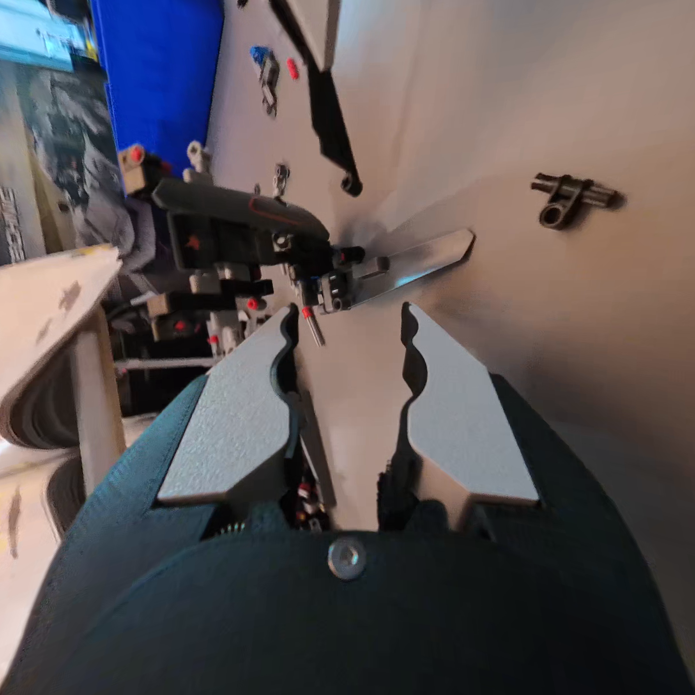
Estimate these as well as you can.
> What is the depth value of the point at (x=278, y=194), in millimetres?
260 millimetres.
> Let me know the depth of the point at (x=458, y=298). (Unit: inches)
5.4 inches.
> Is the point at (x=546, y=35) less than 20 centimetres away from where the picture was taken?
Yes.
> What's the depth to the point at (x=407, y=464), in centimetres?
7.2 centimetres.
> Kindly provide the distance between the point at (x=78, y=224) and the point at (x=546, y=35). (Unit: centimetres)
59.1 centimetres.
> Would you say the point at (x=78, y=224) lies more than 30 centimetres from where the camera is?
Yes.
